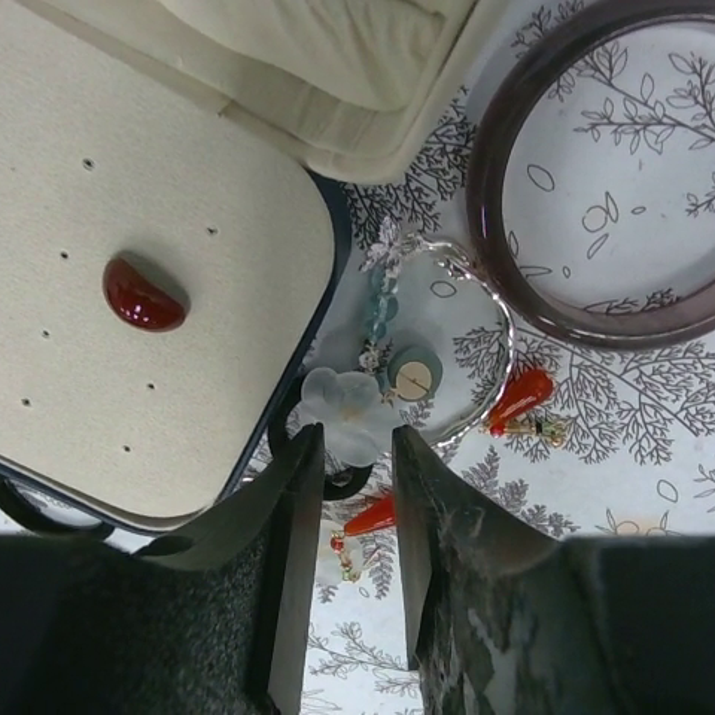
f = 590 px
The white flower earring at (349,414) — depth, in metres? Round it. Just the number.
0.16

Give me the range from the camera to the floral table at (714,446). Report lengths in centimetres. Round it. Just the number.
16

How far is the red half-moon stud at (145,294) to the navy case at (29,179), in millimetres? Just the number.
31

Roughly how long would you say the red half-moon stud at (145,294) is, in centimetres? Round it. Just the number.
2

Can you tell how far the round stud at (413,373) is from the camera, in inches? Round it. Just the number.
6

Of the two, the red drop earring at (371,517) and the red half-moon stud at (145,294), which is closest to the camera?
red half-moon stud

